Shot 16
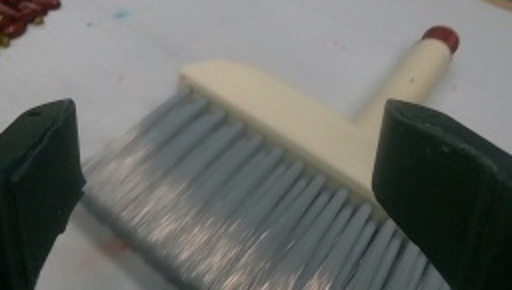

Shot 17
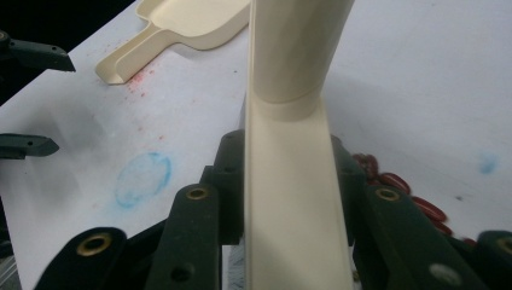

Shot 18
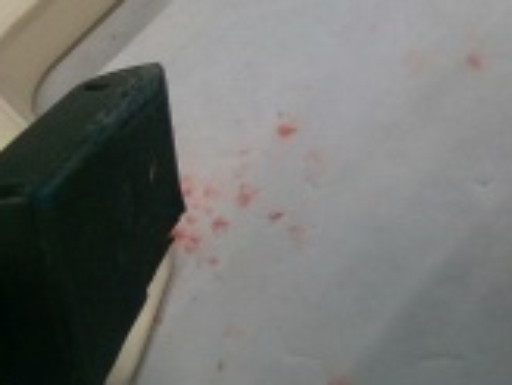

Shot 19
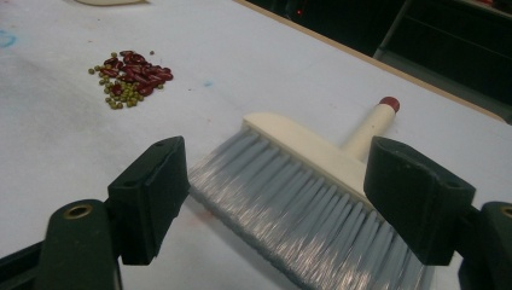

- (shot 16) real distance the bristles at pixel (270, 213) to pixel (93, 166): 7 cm
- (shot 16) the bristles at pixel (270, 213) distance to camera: 17 cm
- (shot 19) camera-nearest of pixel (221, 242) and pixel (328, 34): pixel (221, 242)
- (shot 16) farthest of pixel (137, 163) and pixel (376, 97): pixel (376, 97)
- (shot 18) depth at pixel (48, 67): 19 cm
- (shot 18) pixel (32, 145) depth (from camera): 9 cm
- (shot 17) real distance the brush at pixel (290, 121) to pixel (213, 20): 24 cm
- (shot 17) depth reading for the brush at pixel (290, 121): 9 cm
